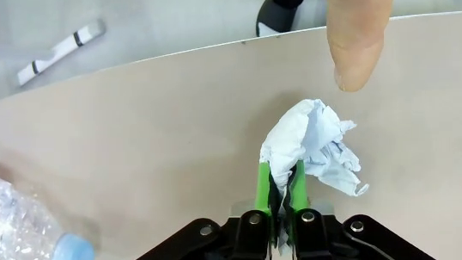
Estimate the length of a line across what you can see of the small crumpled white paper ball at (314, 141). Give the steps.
Real span ≈ 3.9 cm
Endpoints: (313, 176), (316, 99)
Span in pixels = √((316 - 313)² + (176 - 99)²) = 77 px
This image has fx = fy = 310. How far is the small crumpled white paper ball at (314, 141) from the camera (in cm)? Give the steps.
Depth = focal length · real span / span in pixels = 310 · 3.9 / 77 = 15.7 cm
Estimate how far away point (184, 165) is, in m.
0.174
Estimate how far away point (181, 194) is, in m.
0.175
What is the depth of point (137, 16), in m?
1.033
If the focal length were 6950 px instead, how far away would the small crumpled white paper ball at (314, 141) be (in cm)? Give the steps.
Depth = focal length · real span / span in pixels = 6950 · 3.9 / 77 = 352.0 cm
